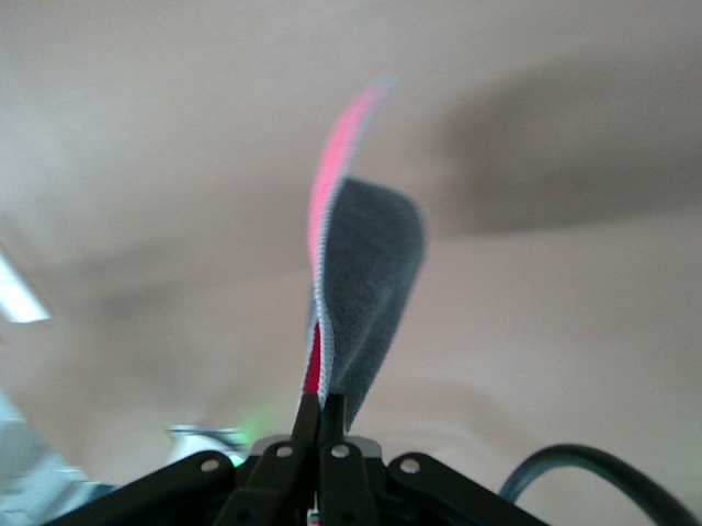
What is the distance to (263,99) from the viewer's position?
19.86 inches

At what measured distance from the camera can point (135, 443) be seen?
107.1 cm

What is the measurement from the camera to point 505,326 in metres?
0.559

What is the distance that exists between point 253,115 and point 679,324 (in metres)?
0.560

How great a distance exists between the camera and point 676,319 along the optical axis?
0.483m

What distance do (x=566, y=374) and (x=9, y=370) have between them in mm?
1293

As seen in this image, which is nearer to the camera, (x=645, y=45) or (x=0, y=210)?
(x=645, y=45)

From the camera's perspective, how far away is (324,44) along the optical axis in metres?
0.452

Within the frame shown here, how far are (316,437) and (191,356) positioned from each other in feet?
2.477

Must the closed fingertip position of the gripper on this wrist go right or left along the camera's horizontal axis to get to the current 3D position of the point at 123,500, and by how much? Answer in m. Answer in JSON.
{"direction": "left", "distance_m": 0.042}

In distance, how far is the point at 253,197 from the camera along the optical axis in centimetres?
58.1

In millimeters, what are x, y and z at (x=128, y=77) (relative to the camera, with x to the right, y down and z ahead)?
(-292, -244, 547)

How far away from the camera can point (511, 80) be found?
0.415m

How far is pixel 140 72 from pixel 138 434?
2.873 feet

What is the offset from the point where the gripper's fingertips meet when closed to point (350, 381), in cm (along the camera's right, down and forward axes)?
(1.0, -1.4, 0.1)

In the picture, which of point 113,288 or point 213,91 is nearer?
point 213,91

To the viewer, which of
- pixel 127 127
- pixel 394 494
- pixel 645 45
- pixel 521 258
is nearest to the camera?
pixel 394 494

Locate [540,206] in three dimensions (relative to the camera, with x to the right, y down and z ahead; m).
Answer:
(0.206, -0.064, 0.468)

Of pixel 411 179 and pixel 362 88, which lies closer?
pixel 362 88

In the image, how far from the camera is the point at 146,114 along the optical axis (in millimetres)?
566

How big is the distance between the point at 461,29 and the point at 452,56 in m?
0.025

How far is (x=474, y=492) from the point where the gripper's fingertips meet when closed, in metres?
0.076

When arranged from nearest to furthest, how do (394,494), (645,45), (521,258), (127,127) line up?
(394,494) < (645,45) < (521,258) < (127,127)

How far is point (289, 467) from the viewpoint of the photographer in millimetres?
110

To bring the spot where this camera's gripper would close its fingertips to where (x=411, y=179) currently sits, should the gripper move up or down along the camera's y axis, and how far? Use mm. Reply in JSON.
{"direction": "up", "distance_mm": 160}

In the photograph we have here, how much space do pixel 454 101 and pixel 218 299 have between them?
0.481 m

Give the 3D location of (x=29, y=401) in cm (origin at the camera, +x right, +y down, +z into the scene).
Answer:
(-88.5, 37.4, 114.6)
